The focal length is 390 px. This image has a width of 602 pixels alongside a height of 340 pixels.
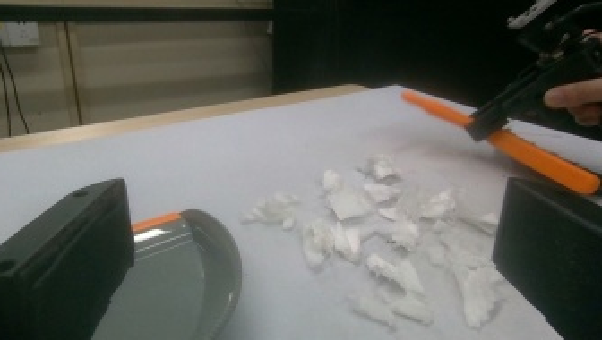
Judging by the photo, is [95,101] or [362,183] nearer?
[362,183]

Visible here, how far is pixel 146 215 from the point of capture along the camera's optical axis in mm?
295

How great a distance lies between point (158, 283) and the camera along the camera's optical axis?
0.760 ft

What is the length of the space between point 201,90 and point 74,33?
53.5cm

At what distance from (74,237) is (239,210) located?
0.250 m

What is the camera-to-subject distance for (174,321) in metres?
0.209

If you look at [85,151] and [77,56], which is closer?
[85,151]

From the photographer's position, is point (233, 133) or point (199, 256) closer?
point (199, 256)

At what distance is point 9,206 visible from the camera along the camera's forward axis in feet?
0.934

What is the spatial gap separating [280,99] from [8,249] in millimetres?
632

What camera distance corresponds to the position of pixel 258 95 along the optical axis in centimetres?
187.0

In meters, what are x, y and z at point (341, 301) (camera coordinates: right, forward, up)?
(0.024, 0.238, -0.080)

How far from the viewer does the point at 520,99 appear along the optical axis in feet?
1.325

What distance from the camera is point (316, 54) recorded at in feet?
5.337

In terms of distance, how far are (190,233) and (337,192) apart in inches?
5.57

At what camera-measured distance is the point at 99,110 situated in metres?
1.420

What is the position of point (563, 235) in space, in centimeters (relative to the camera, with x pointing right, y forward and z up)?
(5.0, 7.8, -1.3)

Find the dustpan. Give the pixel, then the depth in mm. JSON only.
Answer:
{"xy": [163, 283], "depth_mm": 232}
